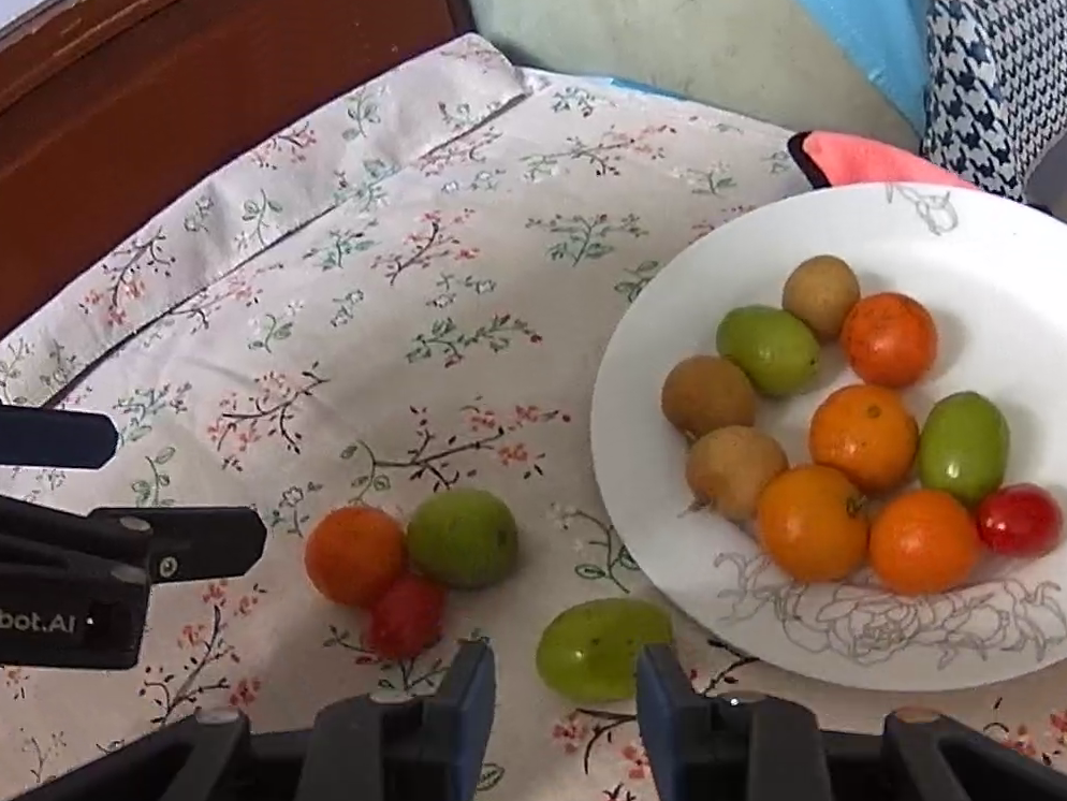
**Question:** How far is the red tomato from where the picture was taken?
**Answer:** approximately 224 mm

**Question:** What distance is the white plate from the camera at?
**Answer:** approximately 238 mm

**Question:** How wide is the green fruit where the fingers would close on it?
**Answer:** approximately 34 mm

